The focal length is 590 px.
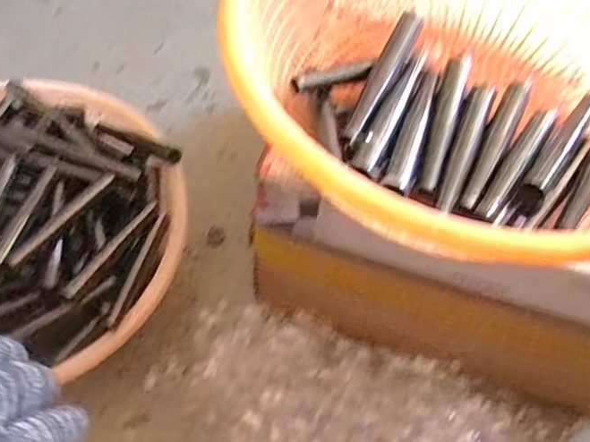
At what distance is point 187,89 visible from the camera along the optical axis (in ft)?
3.07

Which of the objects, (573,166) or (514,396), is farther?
(514,396)

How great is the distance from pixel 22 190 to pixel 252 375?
32.6 centimetres

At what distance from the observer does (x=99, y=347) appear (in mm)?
614

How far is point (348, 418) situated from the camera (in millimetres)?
615

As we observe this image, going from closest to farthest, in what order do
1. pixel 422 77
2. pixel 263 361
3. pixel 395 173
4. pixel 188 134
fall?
pixel 395 173 → pixel 422 77 → pixel 263 361 → pixel 188 134

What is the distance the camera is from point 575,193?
48.2 cm

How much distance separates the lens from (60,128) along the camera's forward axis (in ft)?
2.40

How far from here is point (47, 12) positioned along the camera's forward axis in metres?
1.01

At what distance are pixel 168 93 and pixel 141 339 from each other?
0.40 m

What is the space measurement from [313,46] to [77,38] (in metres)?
0.57

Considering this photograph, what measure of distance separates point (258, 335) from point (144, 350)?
0.15 meters

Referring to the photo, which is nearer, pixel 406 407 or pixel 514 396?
pixel 406 407

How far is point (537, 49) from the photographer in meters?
0.60

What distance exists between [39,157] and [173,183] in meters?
0.15

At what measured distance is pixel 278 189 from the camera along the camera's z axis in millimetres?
528

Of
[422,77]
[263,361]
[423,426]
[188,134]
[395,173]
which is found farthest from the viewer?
[188,134]

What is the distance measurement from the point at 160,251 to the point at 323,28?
11.92 inches

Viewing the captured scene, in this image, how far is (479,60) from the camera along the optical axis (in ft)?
1.99

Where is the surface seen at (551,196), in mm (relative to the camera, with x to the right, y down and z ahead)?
(217, -21, 489)

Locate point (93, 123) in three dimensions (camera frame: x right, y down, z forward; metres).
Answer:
(-0.261, -0.126, 0.776)

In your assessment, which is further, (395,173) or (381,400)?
(381,400)

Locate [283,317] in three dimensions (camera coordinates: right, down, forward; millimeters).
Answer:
(-14, 120, 734)
